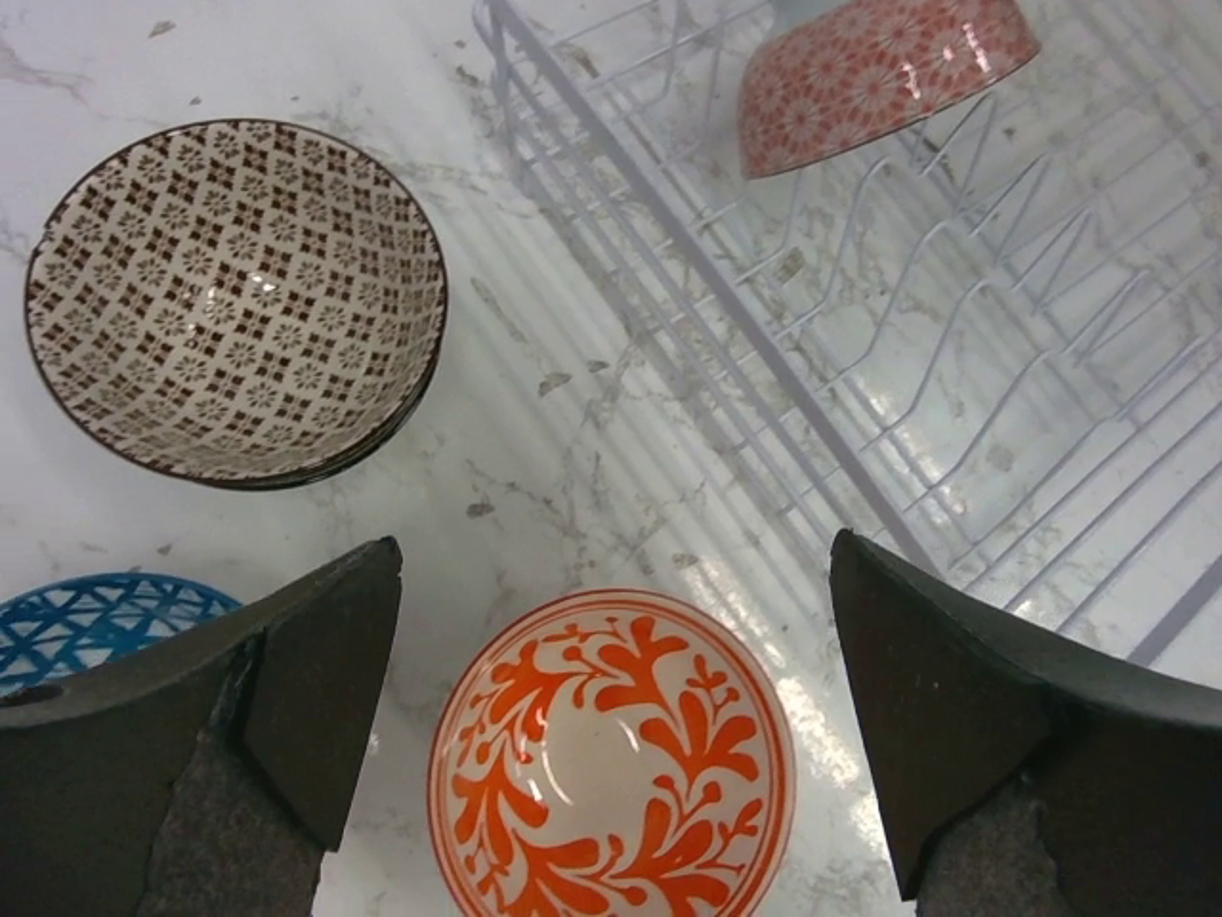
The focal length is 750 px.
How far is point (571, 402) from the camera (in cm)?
31.5
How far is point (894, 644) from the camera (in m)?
0.115
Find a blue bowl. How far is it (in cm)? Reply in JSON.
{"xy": [73, 625], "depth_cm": 22.4}
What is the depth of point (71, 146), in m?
0.298
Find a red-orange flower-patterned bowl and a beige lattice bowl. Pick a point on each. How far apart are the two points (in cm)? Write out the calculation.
Red-orange flower-patterned bowl: at (613, 763), depth: about 27.0 cm
Beige lattice bowl: at (235, 285), depth: about 26.7 cm
Offset across the image: about 21.9 cm
Depth offset = 27.0 - 26.7 = 0.3 cm
Straight-line distance = sqrt(offset across the image^2 + depth offset^2) = sqrt(21.9^2 + 0.3^2) = 21.9 cm
